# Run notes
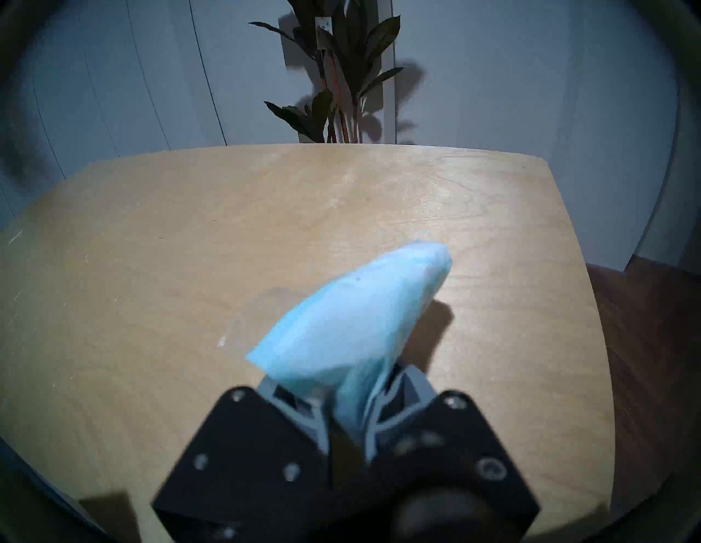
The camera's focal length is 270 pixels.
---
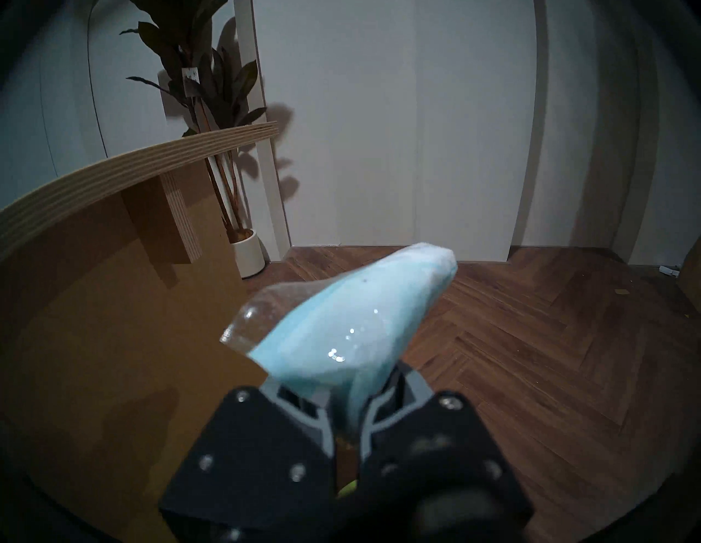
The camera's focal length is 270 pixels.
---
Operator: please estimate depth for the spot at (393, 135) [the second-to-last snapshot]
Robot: 136.2 cm.
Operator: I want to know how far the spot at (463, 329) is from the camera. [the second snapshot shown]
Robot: 99.7 cm.
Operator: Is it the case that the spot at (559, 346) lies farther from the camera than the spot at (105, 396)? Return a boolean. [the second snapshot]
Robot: True
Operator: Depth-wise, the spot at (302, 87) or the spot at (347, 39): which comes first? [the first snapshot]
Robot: The spot at (347, 39).
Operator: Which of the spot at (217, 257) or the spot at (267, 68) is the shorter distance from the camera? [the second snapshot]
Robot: The spot at (217, 257).
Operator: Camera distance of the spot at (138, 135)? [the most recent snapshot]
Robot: 147.3 cm.
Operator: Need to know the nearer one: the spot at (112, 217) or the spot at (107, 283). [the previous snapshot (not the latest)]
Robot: The spot at (107, 283).
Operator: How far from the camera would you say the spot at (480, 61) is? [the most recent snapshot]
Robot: 94.7 cm.
